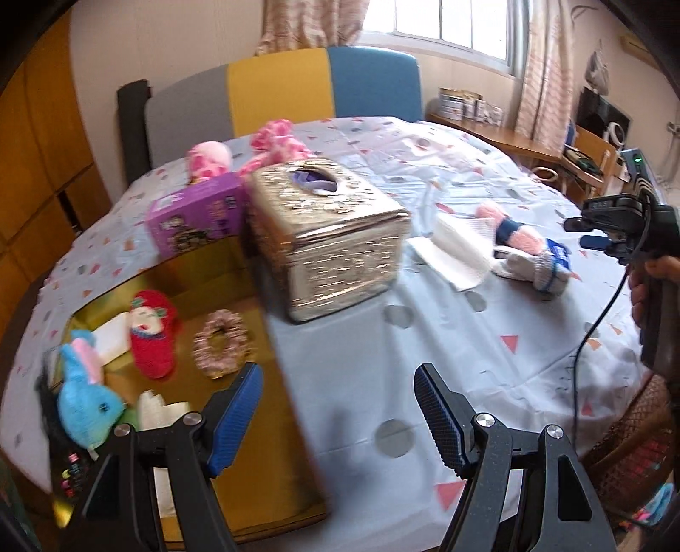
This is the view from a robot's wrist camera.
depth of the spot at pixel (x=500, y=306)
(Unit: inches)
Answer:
10.2
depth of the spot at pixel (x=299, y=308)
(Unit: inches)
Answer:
9.0
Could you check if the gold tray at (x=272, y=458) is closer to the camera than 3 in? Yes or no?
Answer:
no
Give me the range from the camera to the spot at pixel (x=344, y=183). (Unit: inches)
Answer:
9.1
